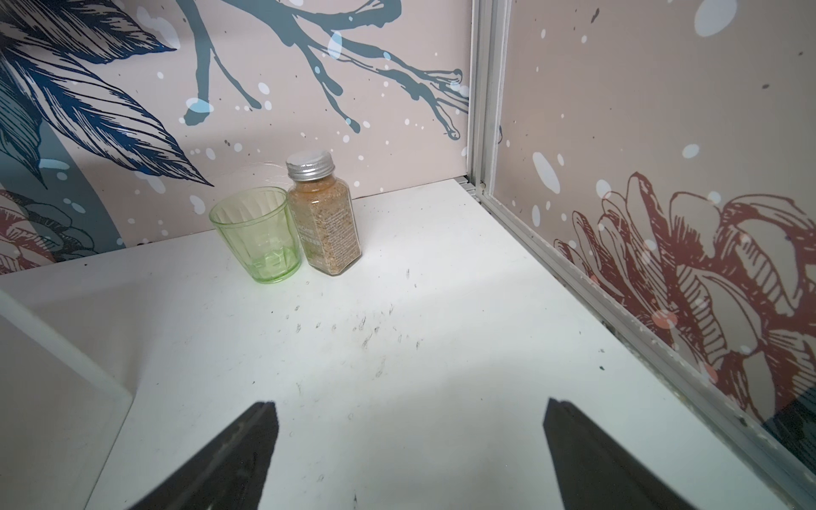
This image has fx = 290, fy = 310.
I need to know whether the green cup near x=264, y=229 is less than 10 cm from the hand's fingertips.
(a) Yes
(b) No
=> b
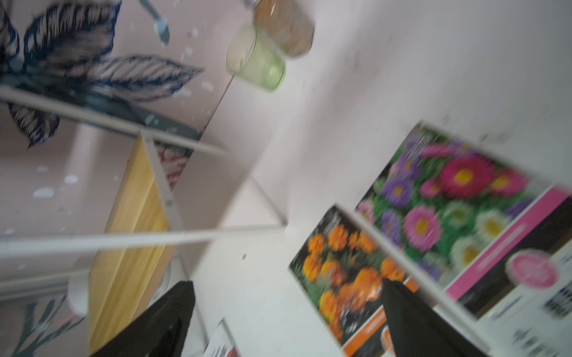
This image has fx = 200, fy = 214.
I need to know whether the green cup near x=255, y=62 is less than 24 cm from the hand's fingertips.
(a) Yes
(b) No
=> b
